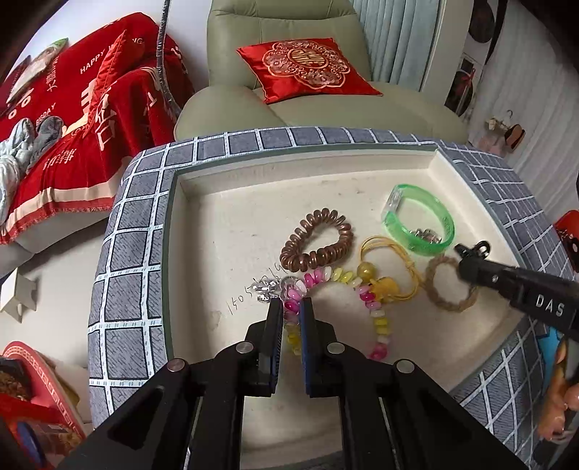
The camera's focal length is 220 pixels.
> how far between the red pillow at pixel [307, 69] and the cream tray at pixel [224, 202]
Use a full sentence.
The 3D distance between the red pillow at pixel [307, 69] and the cream tray at pixel [224, 202] comes to 66 centimeters.
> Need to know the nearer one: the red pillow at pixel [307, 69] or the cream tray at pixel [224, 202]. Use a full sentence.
From the camera's viewpoint, the closer of the red pillow at pixel [307, 69] and the cream tray at pixel [224, 202] is the cream tray.
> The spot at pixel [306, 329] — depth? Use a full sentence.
The spot at pixel [306, 329] appears at a camera distance of 9 centimeters.
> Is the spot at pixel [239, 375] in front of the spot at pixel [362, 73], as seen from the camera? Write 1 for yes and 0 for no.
1
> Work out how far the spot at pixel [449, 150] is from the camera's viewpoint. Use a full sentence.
In camera coordinates, the spot at pixel [449, 150] has a depth of 28 centimeters.
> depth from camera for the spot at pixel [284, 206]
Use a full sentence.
The photo places the spot at pixel [284, 206] at a depth of 18 centimeters.
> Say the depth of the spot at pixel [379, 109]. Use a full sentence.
In camera coordinates, the spot at pixel [379, 109] has a depth of 54 centimeters.
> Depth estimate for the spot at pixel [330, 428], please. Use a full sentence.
The depth at the spot at pixel [330, 428] is 10 centimeters.
